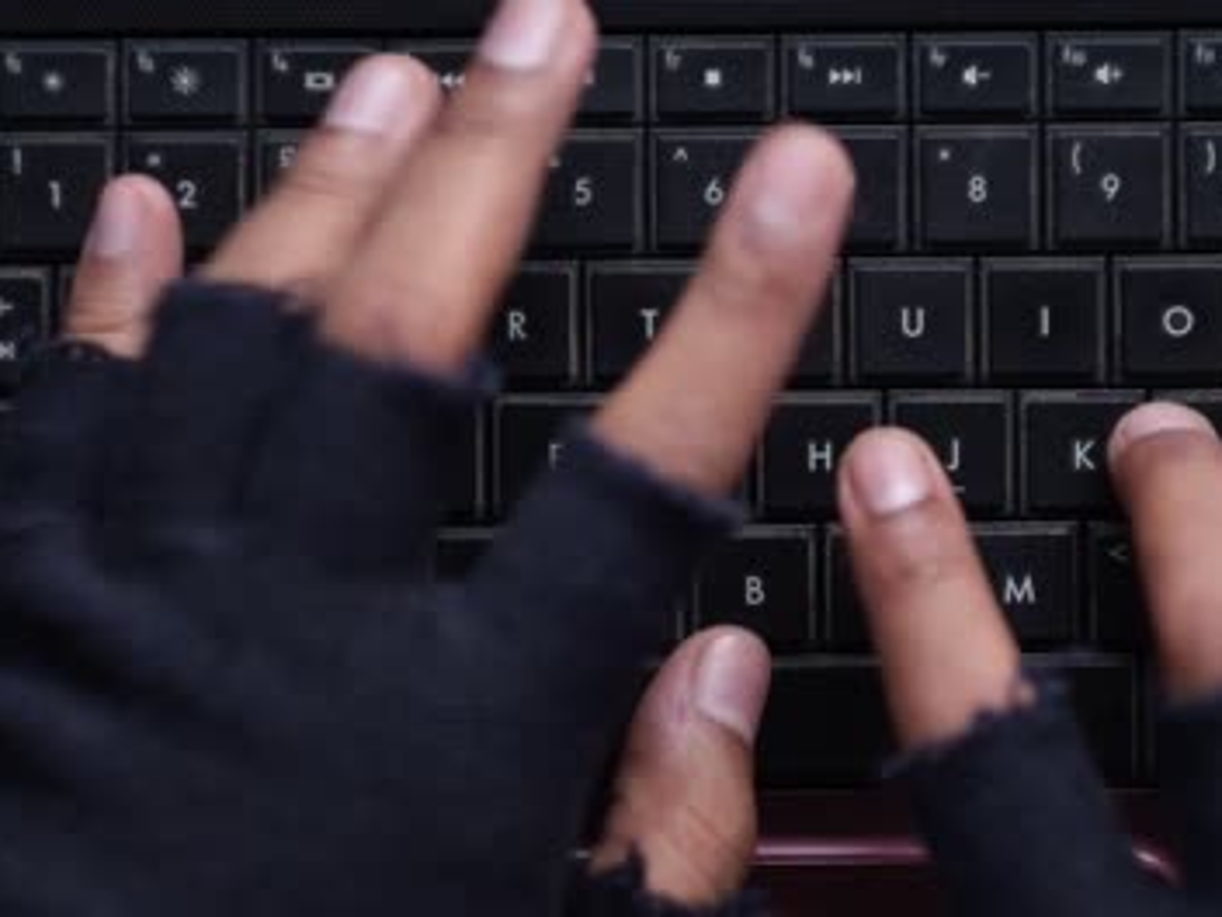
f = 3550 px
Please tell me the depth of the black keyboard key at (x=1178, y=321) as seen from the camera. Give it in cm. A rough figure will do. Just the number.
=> 50
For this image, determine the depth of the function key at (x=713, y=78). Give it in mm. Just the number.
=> 500
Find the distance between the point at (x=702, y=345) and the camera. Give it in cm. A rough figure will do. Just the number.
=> 47
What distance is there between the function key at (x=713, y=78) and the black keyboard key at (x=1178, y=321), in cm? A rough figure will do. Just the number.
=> 7
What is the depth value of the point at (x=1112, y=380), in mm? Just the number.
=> 502
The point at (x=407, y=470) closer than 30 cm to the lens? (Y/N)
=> N
